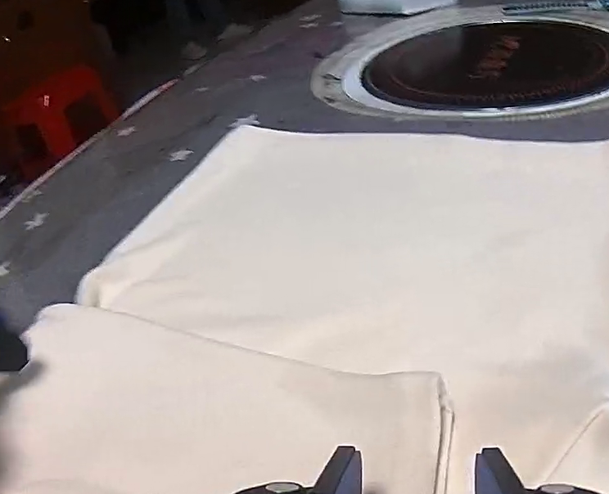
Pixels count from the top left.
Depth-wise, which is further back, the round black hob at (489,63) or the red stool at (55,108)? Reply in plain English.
The red stool sits farther back.
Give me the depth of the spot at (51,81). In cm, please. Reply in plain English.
Its depth is about 197.2 cm.
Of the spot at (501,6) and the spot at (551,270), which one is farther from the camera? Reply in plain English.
Probably the spot at (501,6).
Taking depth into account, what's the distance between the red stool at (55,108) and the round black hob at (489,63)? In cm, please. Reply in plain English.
Approximately 172.0 cm.
